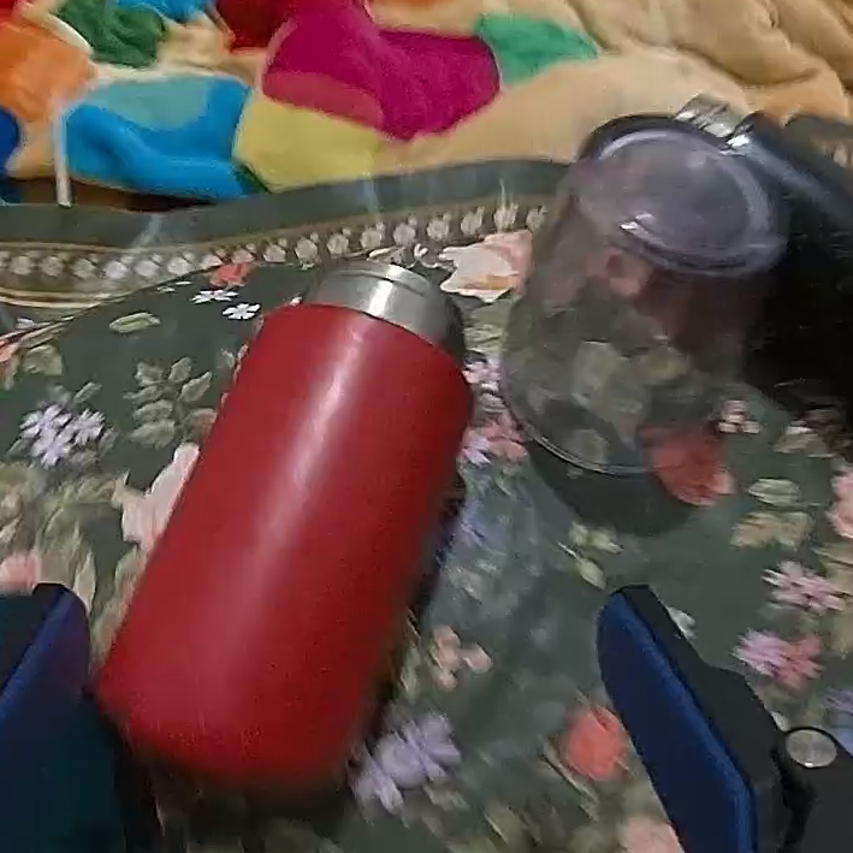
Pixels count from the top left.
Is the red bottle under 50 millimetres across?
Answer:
No
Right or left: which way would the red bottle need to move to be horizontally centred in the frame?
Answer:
right
